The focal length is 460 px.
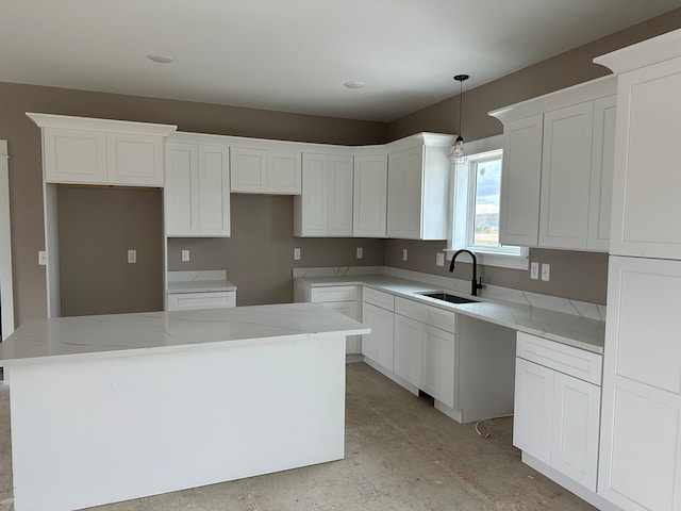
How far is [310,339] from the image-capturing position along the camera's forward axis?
2.64 meters

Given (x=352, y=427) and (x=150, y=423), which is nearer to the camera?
(x=150, y=423)

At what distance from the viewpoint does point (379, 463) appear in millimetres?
2812

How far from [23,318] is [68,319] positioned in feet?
6.14

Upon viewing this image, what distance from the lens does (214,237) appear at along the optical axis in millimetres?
4695

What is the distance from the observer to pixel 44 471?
2.24 m

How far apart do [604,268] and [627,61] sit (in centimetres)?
130

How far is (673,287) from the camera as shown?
1953mm

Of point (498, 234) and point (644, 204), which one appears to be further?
point (498, 234)

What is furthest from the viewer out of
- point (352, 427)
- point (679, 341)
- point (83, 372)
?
point (352, 427)

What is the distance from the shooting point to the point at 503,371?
3.48m

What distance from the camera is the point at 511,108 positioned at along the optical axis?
9.99 feet

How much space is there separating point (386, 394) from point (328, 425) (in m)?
1.26

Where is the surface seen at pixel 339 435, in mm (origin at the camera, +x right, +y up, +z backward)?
(-3, -1120, -2834)

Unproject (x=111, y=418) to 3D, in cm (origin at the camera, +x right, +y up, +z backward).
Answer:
(-118, -84, -234)

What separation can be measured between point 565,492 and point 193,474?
2.06 metres

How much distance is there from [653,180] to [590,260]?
1046 millimetres

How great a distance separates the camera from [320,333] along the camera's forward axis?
2.56 meters

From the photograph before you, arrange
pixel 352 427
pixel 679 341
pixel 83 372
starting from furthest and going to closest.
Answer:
pixel 352 427 > pixel 83 372 > pixel 679 341

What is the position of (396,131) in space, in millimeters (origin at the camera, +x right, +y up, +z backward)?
(644, 1430, -5262)

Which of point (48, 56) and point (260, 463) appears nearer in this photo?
point (260, 463)

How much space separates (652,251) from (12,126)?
4.86 m

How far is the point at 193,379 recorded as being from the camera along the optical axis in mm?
2477
